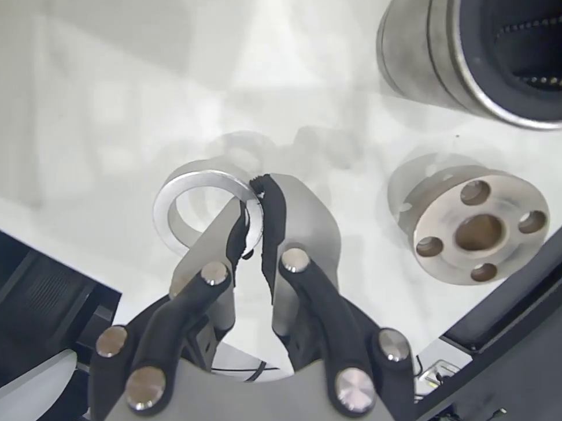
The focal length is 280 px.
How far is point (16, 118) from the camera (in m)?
0.160
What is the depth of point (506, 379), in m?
0.399
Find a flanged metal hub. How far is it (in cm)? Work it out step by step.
Position in the image: (479, 234)
Endpoints: (414, 253), (539, 191)
Size in the image = √((539 − 414)² + (253 − 191)²) = 140 px
True size ≈ 5.6 cm
Depth = focal length × true size / size in the image = 280 × 5.6 / 140 = 11.2 cm
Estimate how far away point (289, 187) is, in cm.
11.5
